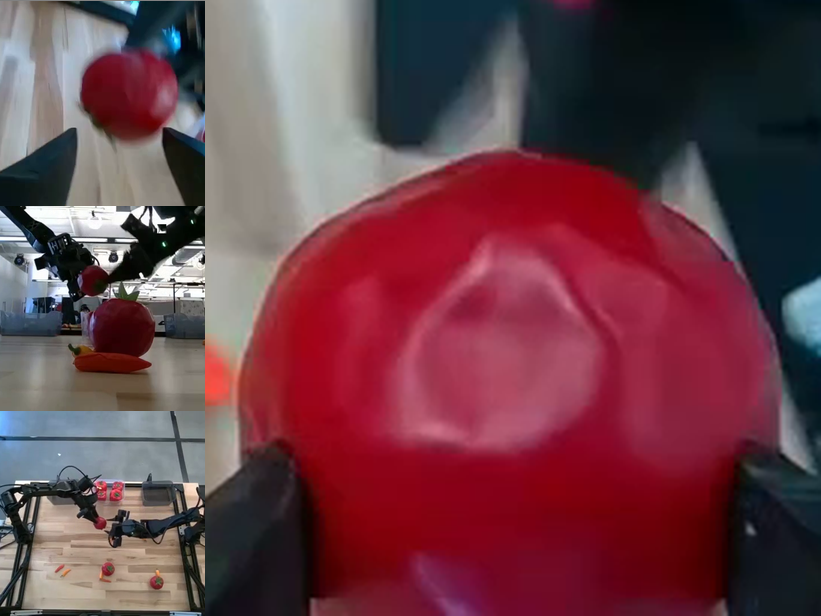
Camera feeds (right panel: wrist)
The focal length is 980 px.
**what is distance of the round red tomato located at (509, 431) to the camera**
93 mm

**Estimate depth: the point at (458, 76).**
120 mm

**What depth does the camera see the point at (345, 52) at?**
379 mm

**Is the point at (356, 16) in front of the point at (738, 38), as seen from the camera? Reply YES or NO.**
NO

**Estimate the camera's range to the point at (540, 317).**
96 mm

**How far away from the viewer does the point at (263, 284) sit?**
293 mm

